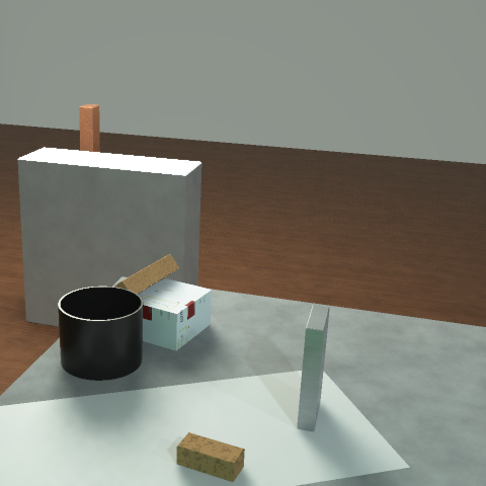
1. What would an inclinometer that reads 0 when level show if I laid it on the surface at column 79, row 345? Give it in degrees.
89
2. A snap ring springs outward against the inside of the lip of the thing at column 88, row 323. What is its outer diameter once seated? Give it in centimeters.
9.7
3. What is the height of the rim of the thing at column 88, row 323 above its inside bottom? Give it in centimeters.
7.4
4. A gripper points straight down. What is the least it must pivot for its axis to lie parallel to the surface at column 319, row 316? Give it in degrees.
90
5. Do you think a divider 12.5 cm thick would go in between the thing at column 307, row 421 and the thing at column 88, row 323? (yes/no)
Yes.
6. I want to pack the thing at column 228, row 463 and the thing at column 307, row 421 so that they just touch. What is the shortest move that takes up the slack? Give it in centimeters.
9.0
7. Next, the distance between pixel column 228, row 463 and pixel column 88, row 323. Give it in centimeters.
24.0
